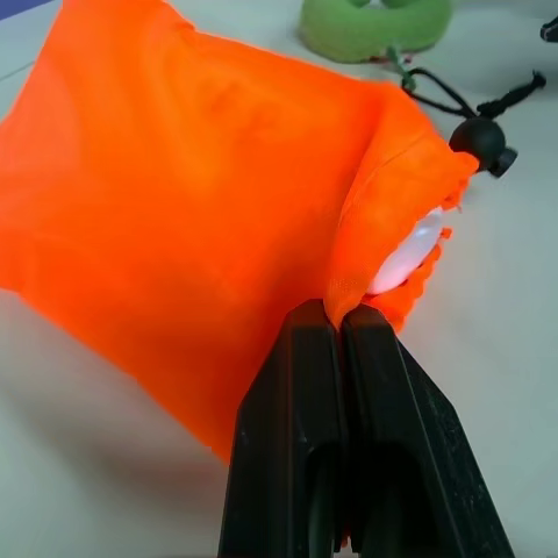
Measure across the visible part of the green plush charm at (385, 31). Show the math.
Physical span ≈ 7.4 cm
Edge pixels: (300, 31), (444, 31)
Span in pixels = 444 − 300 = 144 px
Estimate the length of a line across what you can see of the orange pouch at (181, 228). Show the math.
Physical span ≈ 11.6 cm
Edge pixels: (102, 355), (289, 58)
Span in pixels = √((289 − 102)² + (355 − 58)²) = 351 px
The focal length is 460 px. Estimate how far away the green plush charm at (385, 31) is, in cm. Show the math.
Depth = focal length × physical span / span in pixels = 460 × 7.4 / 144 = 23.6 cm
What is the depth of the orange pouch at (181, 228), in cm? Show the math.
Depth = focal length × physical span / span in pixels = 460 × 11.6 / 351 = 15.2 cm
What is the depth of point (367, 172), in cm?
9.9
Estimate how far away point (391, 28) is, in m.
0.227
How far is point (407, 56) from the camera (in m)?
0.227
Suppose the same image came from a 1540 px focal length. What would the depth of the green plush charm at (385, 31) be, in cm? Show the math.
Depth = focal length × physical span / span in pixels = 1540 × 7.4 / 144 = 79.1 cm
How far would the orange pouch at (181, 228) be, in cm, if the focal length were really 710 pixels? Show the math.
Depth = focal length × physical span / span in pixels = 710 × 11.6 / 351 = 23.5 cm
